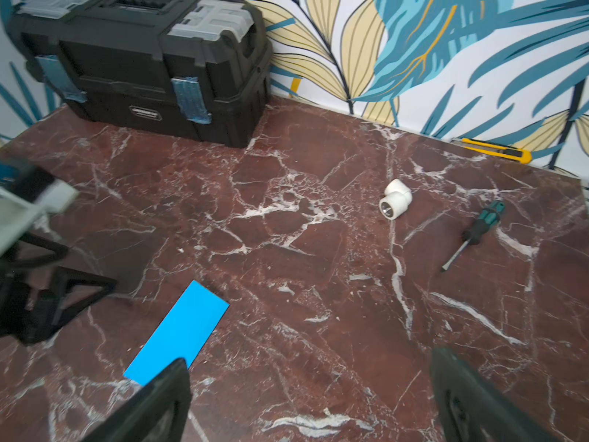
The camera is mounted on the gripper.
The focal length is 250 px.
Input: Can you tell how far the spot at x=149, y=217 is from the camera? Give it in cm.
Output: About 44.9 cm
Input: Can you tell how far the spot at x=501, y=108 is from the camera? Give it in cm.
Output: About 45.6 cm
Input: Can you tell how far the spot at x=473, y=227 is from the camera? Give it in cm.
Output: About 38.8 cm
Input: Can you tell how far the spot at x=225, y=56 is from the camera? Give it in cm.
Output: About 38.4 cm
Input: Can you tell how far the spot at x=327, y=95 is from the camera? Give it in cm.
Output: About 59.4 cm
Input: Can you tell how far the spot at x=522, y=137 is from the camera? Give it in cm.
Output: About 47.4 cm
